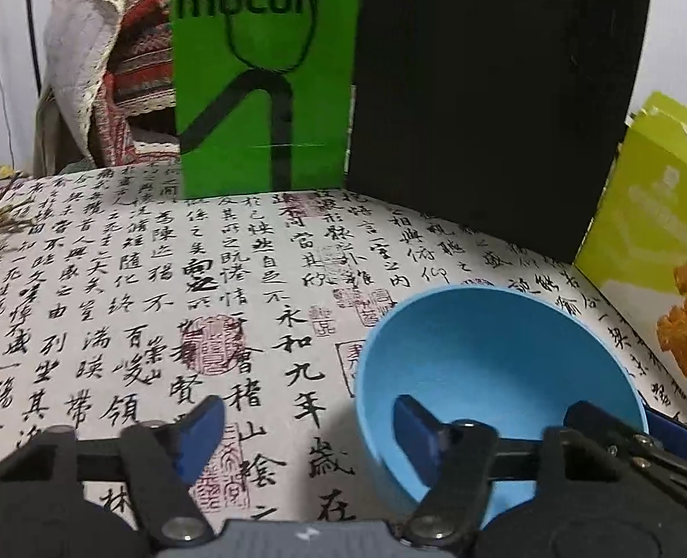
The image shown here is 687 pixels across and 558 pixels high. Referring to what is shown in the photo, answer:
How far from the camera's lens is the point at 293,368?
0.277 m

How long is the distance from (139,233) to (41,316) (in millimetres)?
131

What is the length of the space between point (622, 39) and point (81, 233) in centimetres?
54.9

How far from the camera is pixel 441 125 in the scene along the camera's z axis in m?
0.395

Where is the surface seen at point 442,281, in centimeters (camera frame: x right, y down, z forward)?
(8.7, 0.2, 36.6)

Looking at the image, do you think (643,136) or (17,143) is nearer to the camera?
(643,136)

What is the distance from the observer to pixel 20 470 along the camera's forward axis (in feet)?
0.217

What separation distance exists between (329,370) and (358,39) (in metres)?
0.314

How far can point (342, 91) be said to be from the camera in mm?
409

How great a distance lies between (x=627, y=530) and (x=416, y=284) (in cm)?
31.2

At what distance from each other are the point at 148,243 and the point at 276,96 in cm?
19.1

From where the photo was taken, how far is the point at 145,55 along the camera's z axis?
785 millimetres

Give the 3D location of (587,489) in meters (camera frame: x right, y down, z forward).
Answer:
(0.046, 0.038, 0.063)

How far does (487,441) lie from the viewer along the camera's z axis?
0.301 feet

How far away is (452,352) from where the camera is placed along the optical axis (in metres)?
0.244

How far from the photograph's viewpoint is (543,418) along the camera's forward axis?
226 millimetres

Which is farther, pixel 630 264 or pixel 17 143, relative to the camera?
pixel 17 143

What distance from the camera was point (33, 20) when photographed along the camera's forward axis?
1061 mm

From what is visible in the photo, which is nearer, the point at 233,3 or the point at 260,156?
the point at 233,3

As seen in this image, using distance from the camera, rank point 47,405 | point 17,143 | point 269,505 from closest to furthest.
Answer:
point 269,505 < point 47,405 < point 17,143

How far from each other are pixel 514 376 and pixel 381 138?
0.284m

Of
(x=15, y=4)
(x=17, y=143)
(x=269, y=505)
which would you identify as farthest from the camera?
(x=17, y=143)

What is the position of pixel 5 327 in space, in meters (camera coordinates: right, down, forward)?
(-0.274, 0.037, 0.267)
